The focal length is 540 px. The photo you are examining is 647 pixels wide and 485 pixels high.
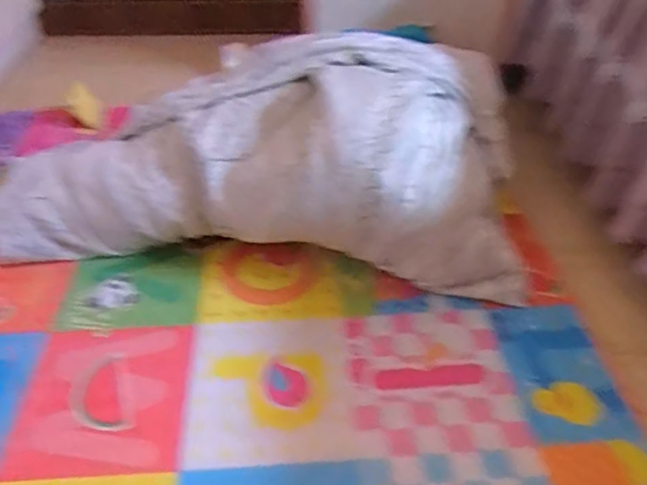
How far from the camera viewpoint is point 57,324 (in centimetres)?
79.7

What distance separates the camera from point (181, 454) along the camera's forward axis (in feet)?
2.116

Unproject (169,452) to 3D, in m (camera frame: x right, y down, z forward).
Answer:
(-0.185, 0.251, 0.646)

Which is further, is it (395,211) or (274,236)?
(274,236)

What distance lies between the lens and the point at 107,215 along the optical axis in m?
0.855

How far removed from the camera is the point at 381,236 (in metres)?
0.755

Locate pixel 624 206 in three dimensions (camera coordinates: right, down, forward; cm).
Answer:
(46.0, -5.4, 83.7)

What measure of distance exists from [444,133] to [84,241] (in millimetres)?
591

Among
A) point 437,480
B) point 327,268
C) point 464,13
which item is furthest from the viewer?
point 464,13

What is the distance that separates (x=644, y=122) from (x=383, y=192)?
1.437 feet

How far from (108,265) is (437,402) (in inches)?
22.18

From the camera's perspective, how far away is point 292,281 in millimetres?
880

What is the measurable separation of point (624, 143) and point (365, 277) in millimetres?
479

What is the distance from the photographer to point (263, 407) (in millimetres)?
696

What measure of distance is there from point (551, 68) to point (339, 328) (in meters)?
0.726

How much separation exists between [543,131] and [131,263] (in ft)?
2.744

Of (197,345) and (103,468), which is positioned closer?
(103,468)

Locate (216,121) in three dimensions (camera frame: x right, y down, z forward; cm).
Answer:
(-16.3, -18.4, 82.3)

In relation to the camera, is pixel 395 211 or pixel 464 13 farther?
pixel 464 13

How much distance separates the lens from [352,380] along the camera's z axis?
728 mm

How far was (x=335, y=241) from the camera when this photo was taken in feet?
2.590

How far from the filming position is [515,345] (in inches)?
30.22

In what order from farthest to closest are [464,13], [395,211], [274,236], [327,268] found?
[464,13], [327,268], [274,236], [395,211]
